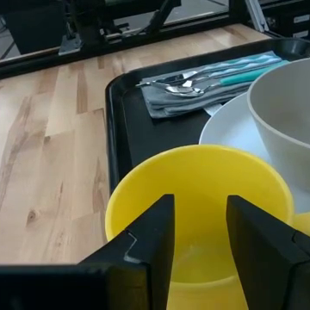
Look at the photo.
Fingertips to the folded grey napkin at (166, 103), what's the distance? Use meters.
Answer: 0.298 meters from the fingertips.
